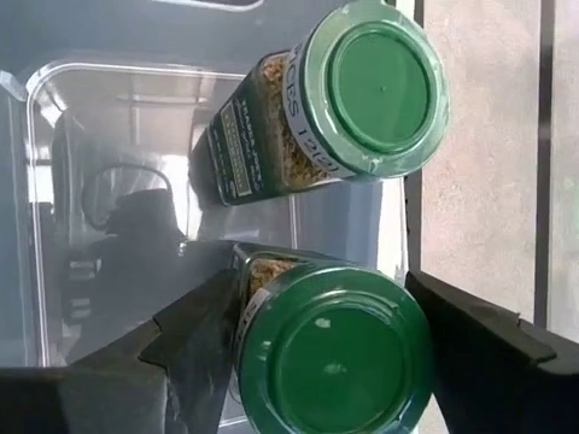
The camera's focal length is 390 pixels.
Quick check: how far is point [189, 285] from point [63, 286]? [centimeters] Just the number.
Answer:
5.4
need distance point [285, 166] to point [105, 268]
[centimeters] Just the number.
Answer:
10.5
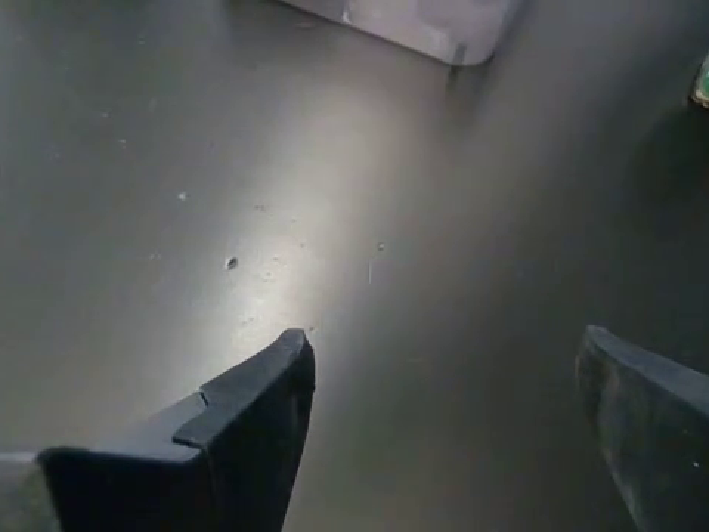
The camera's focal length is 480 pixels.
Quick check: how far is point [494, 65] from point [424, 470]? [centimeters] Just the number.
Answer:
23.0
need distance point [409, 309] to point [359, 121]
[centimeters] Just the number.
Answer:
10.9
